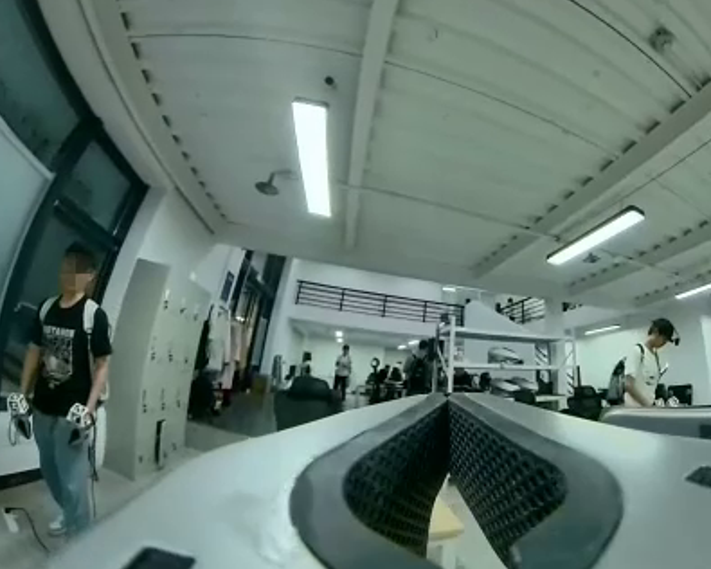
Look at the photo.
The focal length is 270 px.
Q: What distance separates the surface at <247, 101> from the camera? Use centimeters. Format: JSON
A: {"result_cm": 174}
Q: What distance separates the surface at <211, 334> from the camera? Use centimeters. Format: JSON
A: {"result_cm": 355}
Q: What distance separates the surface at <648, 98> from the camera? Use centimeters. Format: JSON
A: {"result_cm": 77}
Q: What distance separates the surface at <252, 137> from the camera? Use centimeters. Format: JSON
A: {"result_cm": 209}
